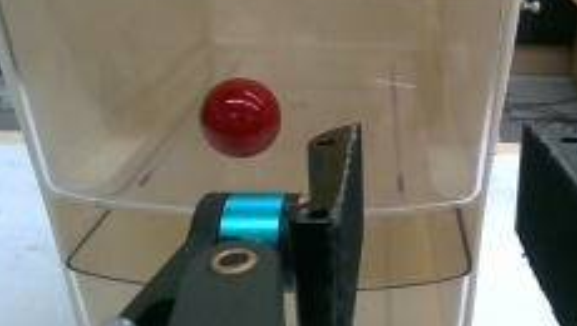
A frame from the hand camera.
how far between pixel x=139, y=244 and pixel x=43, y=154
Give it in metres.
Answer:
around 0.039 m
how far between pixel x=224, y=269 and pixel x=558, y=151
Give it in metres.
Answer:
around 0.057 m
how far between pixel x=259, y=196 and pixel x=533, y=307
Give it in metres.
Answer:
around 0.215 m
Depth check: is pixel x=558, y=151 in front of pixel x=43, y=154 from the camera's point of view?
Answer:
yes
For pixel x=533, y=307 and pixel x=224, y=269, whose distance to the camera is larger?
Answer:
pixel x=533, y=307
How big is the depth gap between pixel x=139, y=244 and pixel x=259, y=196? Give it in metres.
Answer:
around 0.094 m
